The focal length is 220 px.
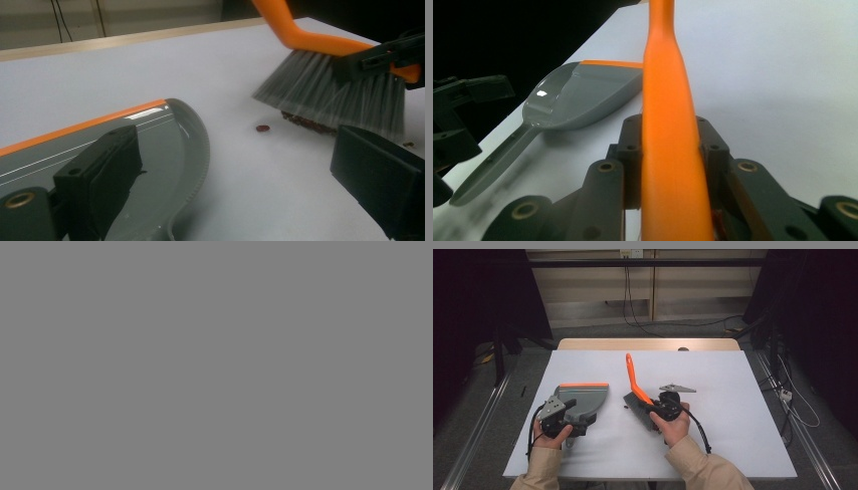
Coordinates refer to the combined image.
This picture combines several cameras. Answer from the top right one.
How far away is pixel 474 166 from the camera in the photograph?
0.33m

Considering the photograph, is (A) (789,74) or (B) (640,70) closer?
(A) (789,74)

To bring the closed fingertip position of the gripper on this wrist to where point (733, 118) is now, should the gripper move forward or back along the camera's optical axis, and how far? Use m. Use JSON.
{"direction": "forward", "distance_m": 0.069}

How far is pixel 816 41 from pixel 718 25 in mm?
115

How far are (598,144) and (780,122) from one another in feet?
0.55

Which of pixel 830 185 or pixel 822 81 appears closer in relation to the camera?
pixel 830 185

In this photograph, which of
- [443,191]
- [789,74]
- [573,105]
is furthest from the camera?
[573,105]

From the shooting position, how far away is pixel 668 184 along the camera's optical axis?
7.1 centimetres

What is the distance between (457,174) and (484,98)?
19.4 cm

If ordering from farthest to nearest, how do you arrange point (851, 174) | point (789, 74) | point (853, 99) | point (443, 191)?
point (443, 191) > point (789, 74) > point (853, 99) > point (851, 174)

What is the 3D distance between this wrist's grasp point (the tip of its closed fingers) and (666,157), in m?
0.04

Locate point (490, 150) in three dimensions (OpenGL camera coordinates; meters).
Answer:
(-0.238, -0.045, -0.334)

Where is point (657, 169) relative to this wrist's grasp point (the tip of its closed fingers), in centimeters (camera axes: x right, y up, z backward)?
(-0.5, -0.8, 3.7)

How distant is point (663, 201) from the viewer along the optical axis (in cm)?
6.8

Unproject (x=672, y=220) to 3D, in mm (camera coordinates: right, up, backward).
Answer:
(8, -30, -64)

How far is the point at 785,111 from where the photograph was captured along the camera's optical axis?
165 mm

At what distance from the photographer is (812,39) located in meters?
0.20

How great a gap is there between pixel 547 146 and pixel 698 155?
0.24m

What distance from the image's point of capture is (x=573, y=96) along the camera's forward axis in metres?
0.32

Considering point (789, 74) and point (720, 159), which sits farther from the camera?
point (789, 74)

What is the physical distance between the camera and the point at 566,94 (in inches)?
13.10

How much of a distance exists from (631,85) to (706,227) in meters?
0.20

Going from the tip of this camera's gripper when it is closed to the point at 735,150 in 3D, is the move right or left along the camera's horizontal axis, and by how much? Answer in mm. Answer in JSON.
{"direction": "right", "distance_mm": 59}

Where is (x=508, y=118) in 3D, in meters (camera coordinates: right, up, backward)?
(-0.236, 0.003, -0.375)

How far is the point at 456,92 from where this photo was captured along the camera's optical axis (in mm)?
210

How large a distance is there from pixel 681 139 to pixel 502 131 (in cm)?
36.8

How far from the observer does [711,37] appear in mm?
267
